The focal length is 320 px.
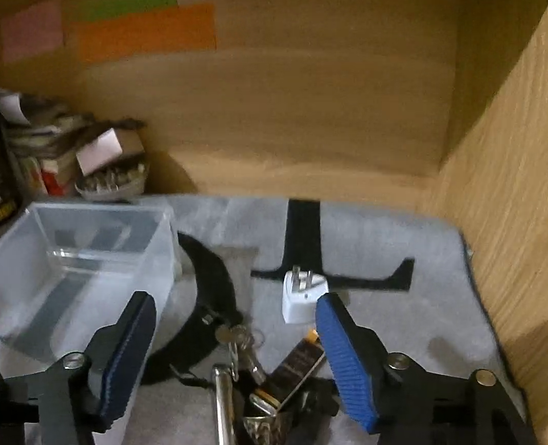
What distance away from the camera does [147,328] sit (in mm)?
94

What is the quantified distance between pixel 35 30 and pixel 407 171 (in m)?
0.600

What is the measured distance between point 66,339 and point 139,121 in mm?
311

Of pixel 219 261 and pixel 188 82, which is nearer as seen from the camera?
pixel 219 261

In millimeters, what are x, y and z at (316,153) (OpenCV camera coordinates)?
(58, -93, 416)

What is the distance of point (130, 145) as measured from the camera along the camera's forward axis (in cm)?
38.2

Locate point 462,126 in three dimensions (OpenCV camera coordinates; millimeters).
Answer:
(238, -116, 331)

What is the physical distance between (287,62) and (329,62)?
5.2cm

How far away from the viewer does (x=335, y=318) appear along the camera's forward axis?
9.7 centimetres

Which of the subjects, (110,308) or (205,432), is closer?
(205,432)

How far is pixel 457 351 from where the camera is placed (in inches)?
9.01

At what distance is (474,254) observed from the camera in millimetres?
300

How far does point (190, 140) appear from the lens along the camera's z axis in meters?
0.419

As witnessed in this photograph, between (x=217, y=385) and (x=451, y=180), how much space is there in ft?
1.184

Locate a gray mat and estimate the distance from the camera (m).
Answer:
(396,332), 0.251 m

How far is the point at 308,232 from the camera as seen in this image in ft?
1.190

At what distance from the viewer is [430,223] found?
0.347 m

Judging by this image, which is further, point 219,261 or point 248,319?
point 219,261
